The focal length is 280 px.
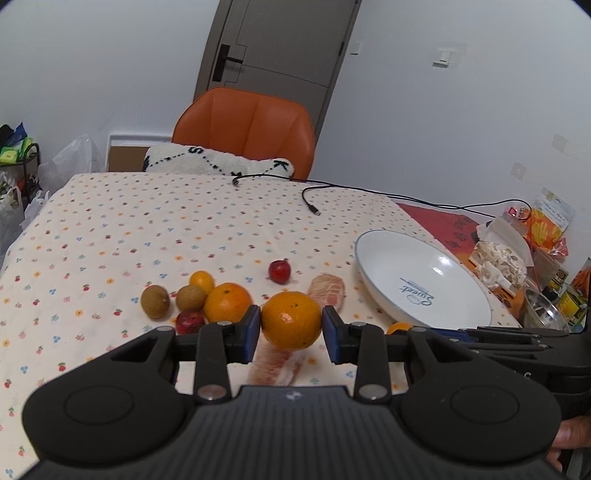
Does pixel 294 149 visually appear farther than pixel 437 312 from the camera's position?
Yes

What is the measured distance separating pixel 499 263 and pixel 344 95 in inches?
59.61

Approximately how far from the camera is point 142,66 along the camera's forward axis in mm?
1134

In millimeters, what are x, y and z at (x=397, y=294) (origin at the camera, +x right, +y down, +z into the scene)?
(130, 61, 326)

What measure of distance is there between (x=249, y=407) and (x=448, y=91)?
1.32 meters

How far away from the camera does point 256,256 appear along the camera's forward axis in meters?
0.33

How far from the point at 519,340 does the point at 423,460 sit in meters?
0.19

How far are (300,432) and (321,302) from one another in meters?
0.21

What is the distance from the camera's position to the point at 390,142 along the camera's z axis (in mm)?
1271

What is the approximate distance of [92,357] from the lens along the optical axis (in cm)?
15.4

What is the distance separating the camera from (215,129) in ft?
2.82

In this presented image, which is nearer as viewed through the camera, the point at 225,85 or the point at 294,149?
the point at 294,149

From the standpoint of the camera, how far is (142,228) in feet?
1.00

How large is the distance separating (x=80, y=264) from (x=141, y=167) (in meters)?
1.43

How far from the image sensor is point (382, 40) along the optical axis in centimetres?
121.7

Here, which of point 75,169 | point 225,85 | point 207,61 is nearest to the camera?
point 75,169

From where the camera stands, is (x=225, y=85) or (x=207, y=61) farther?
(x=225, y=85)

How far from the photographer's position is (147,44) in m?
1.06

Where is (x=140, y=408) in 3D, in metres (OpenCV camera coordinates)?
(-0.035, 0.037, 0.048)

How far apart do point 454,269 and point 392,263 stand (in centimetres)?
10.7

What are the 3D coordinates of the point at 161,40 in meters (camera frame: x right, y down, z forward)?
(-0.750, -1.166, 1.085)

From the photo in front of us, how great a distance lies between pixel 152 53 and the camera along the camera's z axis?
43.85 inches

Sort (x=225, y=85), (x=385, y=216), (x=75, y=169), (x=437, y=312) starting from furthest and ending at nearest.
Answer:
(x=225, y=85), (x=75, y=169), (x=385, y=216), (x=437, y=312)
